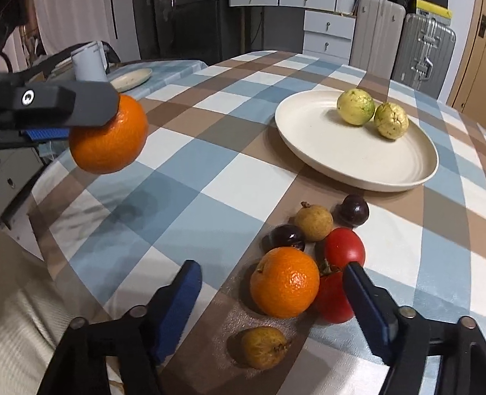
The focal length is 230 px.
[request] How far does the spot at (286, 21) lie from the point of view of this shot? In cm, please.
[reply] 188.1
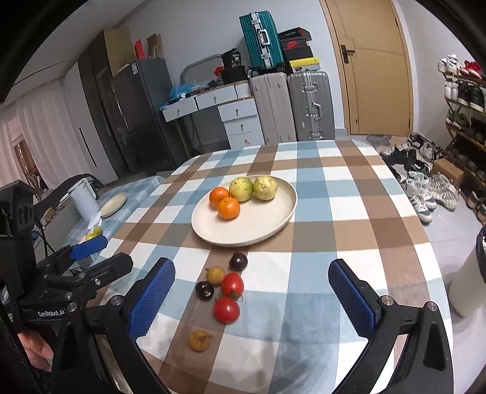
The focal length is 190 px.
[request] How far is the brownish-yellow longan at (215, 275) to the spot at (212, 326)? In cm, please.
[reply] 7.2
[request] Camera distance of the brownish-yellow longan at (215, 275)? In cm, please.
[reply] 23.8
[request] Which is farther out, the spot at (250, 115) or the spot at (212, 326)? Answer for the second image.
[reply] spot at (250, 115)
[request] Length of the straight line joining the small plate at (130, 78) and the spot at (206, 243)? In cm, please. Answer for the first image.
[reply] 99.6
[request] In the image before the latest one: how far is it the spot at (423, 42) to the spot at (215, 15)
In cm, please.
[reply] 182.0
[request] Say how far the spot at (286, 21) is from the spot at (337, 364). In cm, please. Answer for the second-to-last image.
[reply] 266.3
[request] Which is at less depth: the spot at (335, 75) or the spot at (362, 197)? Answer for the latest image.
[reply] spot at (362, 197)
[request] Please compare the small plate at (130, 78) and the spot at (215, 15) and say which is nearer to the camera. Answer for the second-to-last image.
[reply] small plate at (130, 78)
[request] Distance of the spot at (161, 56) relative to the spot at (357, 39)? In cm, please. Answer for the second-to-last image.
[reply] 244.7
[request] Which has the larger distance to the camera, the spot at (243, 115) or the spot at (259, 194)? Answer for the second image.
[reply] spot at (243, 115)
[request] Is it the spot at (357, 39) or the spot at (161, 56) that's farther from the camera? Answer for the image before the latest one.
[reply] spot at (161, 56)
